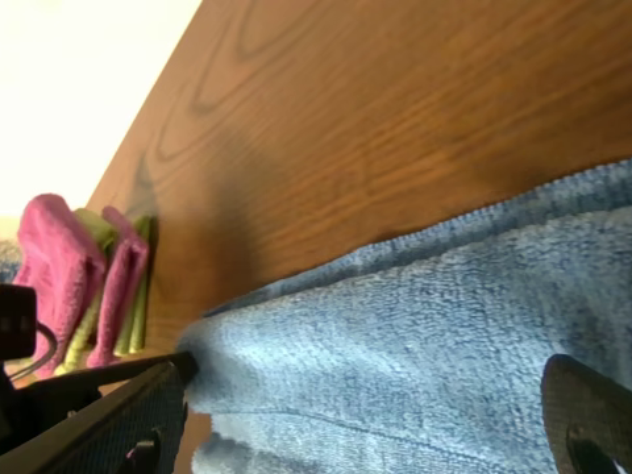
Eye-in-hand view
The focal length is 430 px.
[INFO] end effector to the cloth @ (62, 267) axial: 299 millimeters
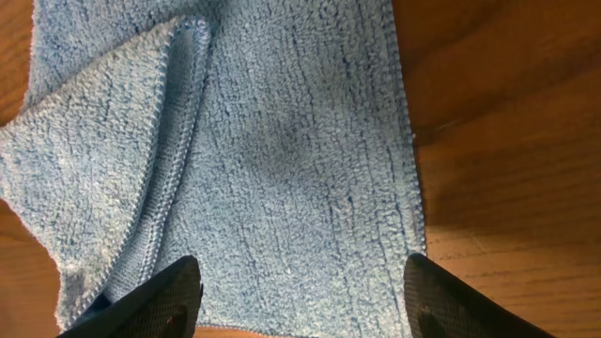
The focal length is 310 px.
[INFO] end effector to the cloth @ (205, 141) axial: 50 millimeters
